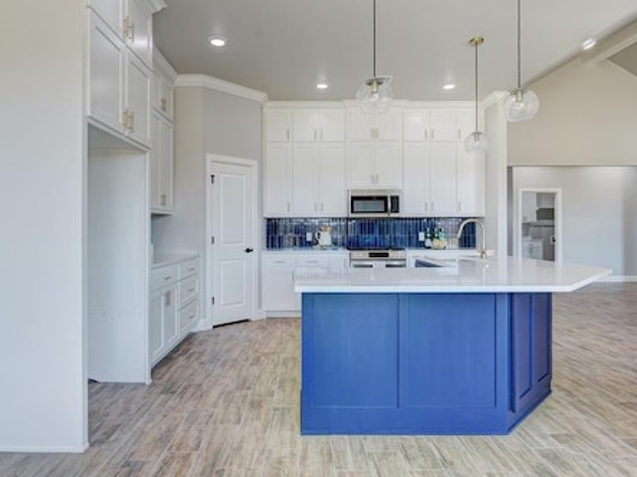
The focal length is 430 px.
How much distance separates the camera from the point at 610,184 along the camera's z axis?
31.6 ft

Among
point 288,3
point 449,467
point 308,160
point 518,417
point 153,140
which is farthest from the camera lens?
point 308,160

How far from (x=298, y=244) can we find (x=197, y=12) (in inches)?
137

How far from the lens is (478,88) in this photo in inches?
216

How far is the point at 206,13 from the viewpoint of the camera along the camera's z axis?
11.5ft

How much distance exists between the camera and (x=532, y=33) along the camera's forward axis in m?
4.02

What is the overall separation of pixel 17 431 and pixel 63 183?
1.37m

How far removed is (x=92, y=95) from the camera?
2.31 metres

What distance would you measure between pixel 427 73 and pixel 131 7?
334cm

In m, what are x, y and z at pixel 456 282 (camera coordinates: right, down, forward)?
(0.75, 0.24, 2.37)

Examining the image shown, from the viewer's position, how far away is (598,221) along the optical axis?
379 inches

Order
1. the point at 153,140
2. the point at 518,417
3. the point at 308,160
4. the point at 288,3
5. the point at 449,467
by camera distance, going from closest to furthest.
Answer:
the point at 449,467 < the point at 518,417 < the point at 288,3 < the point at 153,140 < the point at 308,160

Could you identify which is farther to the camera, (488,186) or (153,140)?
(488,186)

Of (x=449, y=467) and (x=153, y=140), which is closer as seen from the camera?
(x=449, y=467)

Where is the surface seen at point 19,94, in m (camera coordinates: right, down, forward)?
(-1.61, -0.78, 2.22)

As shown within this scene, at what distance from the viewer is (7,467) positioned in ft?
6.97

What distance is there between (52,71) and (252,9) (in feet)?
5.87

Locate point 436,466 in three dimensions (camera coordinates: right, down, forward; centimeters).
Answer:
(59, 116, 221)

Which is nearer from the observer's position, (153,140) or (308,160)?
(153,140)

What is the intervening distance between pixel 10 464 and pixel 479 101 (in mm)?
6211

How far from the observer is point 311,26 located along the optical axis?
374cm

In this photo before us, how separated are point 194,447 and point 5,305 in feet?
4.22

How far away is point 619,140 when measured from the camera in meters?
8.10
